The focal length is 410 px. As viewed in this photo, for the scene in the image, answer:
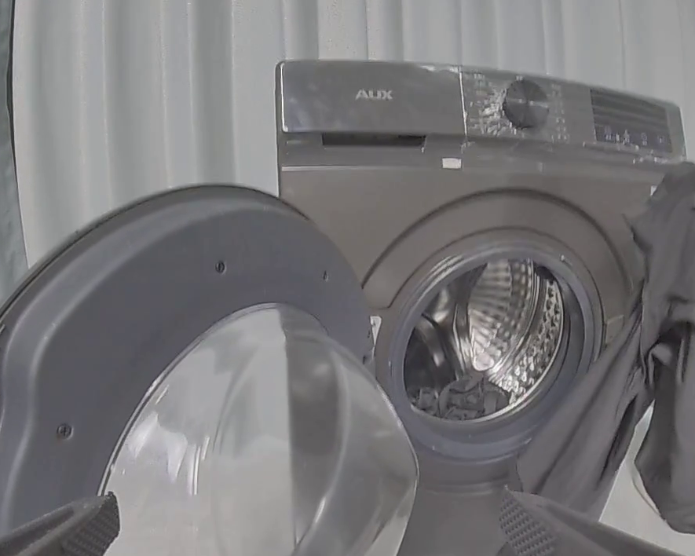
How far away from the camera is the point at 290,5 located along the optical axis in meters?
0.793

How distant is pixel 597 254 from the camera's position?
1.775 ft

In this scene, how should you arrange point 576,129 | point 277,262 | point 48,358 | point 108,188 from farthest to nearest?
point 108,188 → point 576,129 → point 277,262 → point 48,358

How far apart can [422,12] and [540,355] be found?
2.723 feet

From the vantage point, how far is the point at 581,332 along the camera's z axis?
57.2 centimetres

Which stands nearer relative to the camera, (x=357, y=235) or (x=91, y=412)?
(x=91, y=412)

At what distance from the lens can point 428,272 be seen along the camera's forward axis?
518 millimetres

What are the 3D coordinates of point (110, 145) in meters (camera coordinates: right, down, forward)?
(-0.523, -0.303, 0.798)

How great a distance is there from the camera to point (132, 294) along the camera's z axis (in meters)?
0.188

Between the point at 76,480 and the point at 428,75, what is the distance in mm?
505

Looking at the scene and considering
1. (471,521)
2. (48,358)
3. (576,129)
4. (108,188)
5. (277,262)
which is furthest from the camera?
(108,188)

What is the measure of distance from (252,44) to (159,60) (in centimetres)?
21.2

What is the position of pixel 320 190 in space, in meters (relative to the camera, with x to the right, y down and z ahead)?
(-0.030, -0.102, 0.470)

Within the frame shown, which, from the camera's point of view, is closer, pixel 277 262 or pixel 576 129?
pixel 277 262

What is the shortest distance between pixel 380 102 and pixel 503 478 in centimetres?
59.1

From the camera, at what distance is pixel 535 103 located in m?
0.460

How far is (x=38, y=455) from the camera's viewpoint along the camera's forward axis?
5.62 inches

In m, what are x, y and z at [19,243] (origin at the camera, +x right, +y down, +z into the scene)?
(-0.805, -0.095, 0.816)

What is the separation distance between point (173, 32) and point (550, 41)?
86.2 centimetres

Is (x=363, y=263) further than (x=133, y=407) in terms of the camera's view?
Yes

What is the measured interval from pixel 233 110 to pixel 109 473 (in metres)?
0.859

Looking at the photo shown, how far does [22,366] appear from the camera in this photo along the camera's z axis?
0.142 meters

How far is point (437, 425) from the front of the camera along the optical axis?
640 mm
